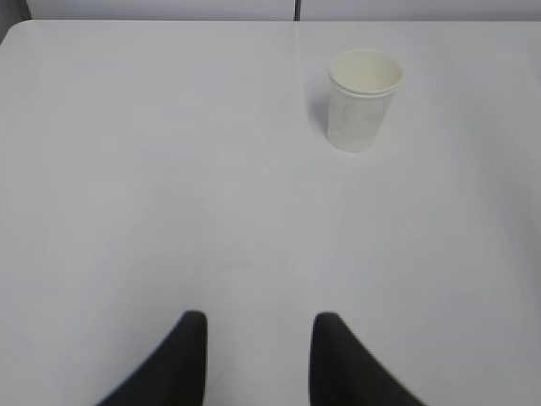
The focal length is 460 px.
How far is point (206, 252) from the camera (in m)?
0.411
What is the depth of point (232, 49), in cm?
62.0
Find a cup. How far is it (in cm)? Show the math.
Location: (364, 76)
Endpoints: (334, 145), (375, 50)
Size in the image = √((375 − 334)² + (145 − 50)²) = 103 px
True size ≈ 10.2 cm
Distance = focal length × true size / size in the image = 460 × 10.2 / 103 = 45.6 cm
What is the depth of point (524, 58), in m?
0.621
